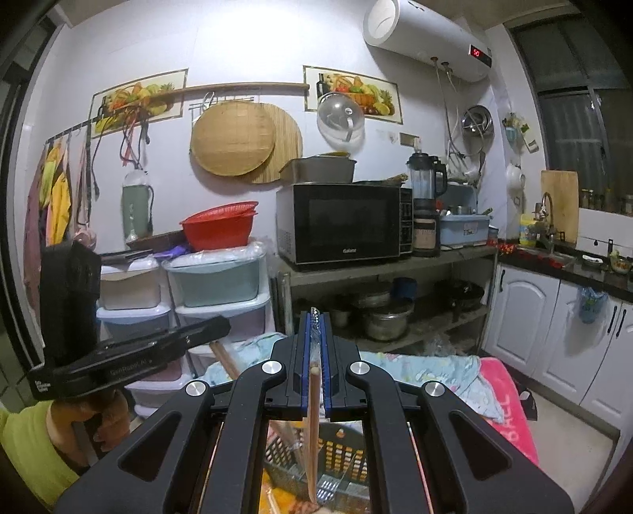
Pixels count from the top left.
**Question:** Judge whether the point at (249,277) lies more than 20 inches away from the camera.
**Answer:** Yes.

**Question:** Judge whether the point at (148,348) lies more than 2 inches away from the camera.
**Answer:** Yes.

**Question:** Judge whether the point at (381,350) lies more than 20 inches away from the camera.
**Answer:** Yes.

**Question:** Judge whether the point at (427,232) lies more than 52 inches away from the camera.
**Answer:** No.

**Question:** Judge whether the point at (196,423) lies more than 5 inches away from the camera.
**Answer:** No.

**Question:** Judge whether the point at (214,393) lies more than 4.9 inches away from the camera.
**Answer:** No.

